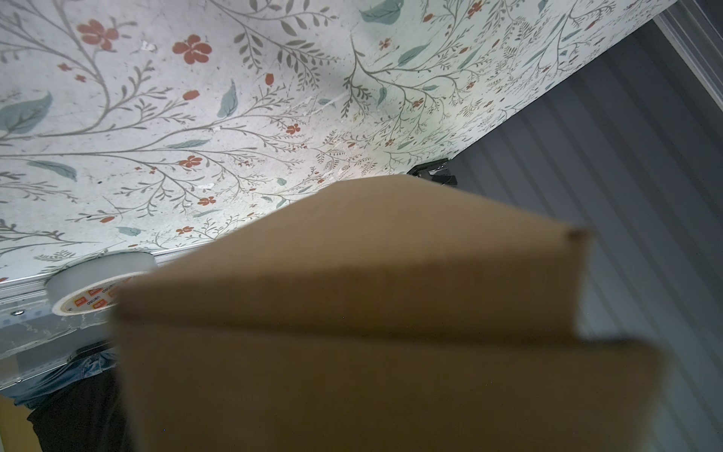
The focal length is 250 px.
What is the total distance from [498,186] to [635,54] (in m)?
0.357

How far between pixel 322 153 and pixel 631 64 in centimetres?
71.6

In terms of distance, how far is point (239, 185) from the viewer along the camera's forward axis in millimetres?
273

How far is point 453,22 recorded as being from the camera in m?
0.210

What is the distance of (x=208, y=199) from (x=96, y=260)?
0.126 metres

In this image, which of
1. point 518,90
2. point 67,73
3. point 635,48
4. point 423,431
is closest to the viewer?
point 423,431

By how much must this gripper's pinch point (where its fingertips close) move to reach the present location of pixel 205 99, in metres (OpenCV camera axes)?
(-0.100, -0.126, 0.066)

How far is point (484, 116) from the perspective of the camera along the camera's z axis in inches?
19.40

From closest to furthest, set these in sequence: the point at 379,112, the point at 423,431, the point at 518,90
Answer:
1. the point at 423,431
2. the point at 379,112
3. the point at 518,90

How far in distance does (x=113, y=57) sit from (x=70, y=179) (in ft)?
0.320

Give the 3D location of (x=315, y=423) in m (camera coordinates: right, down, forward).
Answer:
(-0.009, 0.036, 0.049)

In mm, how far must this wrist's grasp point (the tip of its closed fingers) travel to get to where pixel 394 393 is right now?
53

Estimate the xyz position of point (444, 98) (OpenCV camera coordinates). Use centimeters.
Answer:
(11.0, -15.7, 33.2)

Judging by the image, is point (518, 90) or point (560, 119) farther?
point (560, 119)

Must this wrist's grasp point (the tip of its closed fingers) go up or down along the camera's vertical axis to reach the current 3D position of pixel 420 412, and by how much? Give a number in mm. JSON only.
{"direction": "up", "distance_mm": 18}

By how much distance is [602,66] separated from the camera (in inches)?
22.37

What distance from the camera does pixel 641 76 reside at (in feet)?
1.770

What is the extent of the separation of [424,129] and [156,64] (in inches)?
13.42

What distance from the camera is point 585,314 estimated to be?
0.632 meters

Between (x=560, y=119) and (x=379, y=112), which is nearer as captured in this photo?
(x=379, y=112)

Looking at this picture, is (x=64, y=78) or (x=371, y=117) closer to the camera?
(x=64, y=78)

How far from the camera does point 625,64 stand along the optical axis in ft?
1.804

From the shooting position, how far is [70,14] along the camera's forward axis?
0.099 m

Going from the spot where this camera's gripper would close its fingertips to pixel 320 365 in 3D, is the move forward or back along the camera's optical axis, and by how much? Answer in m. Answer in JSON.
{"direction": "back", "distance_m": 0.048}

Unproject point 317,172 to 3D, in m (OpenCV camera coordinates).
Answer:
(-0.058, -0.067, 0.342)

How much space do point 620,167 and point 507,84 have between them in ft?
1.319

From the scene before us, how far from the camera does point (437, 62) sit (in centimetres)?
24.9
